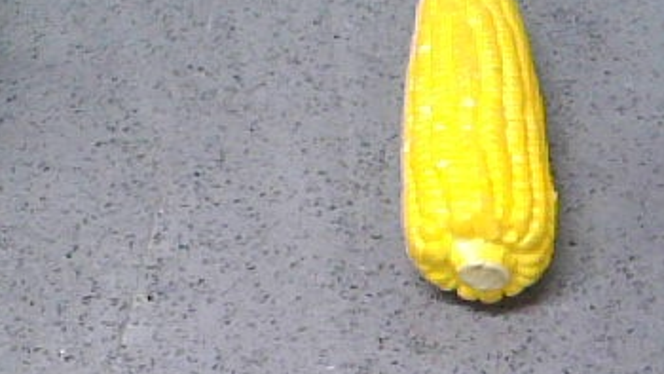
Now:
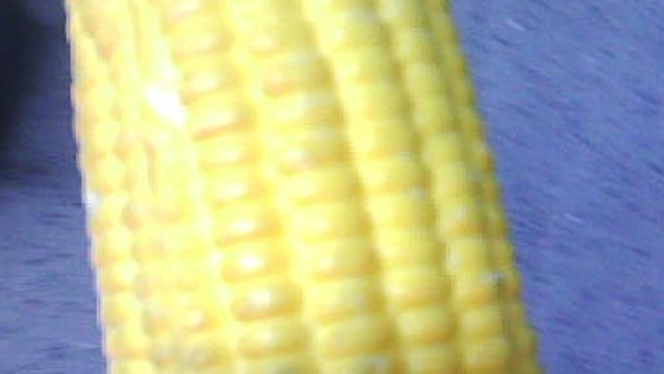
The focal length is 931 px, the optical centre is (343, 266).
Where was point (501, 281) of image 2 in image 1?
moved
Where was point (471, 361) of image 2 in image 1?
moved
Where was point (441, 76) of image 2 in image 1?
moved
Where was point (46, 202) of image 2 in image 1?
out of view
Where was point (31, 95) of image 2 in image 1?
out of view
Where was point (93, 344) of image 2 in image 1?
out of view
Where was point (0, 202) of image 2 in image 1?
out of view
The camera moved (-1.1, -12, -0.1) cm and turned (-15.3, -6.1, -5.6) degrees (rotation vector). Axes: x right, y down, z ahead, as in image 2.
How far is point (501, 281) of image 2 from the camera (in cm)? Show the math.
In image 1: it moved, so can't triangulate
Depth ≈ 9.7 cm
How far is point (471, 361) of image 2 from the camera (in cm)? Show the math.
In image 1: it moved, so can't triangulate
Depth ≈ 9.4 cm
